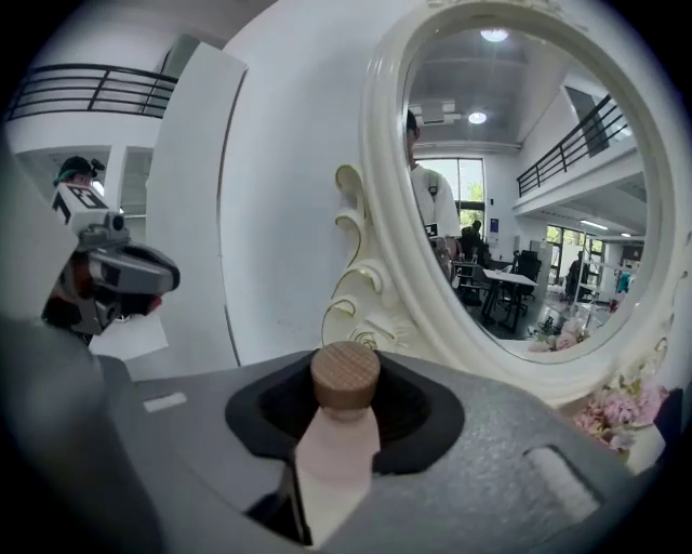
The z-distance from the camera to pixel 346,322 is 0.232 metres.
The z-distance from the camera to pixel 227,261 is 0.501 metres.
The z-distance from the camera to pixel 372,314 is 0.211 metres.
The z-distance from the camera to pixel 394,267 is 0.174 metres.
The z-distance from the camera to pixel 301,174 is 0.281 metres.
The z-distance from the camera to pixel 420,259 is 0.157 metres.
